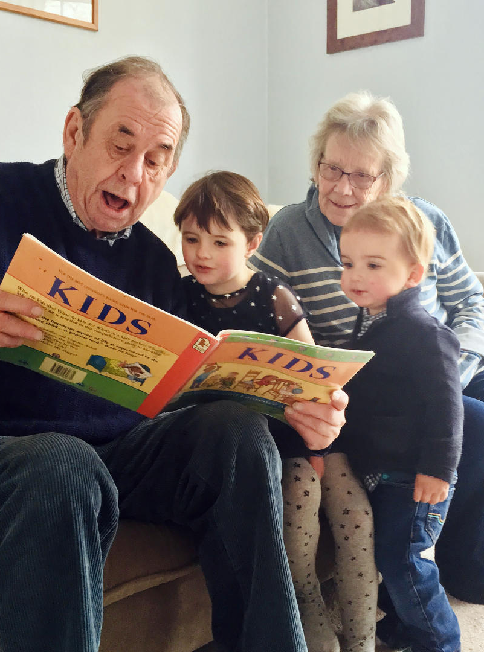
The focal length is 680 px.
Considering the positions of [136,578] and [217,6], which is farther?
[217,6]

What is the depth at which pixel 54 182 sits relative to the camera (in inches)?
46.0

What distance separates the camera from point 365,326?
1.37 m

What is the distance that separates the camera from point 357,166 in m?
1.51

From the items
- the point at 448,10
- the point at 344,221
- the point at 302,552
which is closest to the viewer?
the point at 302,552

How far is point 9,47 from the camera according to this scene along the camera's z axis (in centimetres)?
201

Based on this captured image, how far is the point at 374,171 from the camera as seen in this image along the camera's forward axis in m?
1.52

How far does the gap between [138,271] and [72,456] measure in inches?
18.0

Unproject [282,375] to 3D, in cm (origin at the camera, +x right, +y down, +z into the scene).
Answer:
(6, 8, 106)

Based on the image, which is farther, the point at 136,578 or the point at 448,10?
the point at 448,10

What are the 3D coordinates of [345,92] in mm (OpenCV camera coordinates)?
(400, -903, 2676)

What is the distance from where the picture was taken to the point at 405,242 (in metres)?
1.31

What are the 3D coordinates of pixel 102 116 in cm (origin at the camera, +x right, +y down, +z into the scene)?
(-23, -35, 116)

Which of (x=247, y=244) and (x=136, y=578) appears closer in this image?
(x=136, y=578)

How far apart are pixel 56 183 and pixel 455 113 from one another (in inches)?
66.3

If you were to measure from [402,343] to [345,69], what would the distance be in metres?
1.71

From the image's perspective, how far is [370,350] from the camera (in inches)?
52.0

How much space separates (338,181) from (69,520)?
983 millimetres

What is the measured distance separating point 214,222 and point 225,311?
0.55ft

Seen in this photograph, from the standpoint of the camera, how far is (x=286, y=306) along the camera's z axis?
4.22ft

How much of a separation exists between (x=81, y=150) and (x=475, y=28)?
1.72m

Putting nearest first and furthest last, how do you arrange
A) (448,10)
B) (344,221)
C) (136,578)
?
(136,578)
(344,221)
(448,10)

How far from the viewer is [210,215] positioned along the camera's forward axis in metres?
1.24
